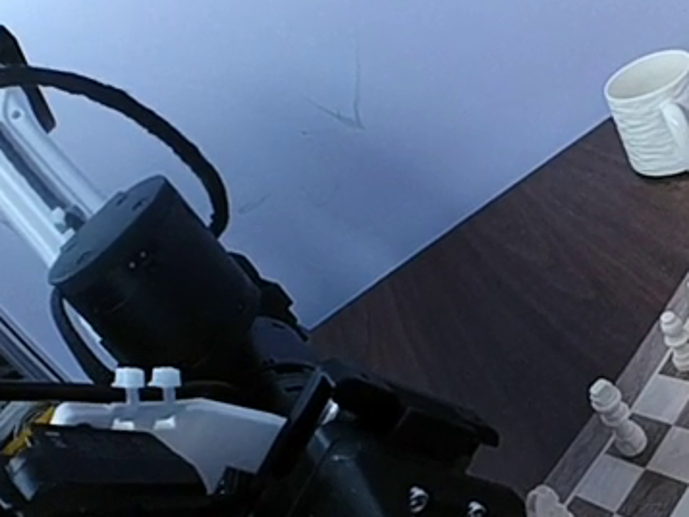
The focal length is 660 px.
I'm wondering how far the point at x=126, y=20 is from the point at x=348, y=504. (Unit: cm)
Straight line: 63.7 cm.

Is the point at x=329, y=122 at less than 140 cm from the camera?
Yes.

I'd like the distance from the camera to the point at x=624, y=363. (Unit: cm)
I'd estimate 41.5 cm.

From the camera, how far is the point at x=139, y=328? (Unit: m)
0.212 m from the camera.

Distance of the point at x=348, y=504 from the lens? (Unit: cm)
Its depth is about 14.6 cm.

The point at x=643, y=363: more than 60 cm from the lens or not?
No.

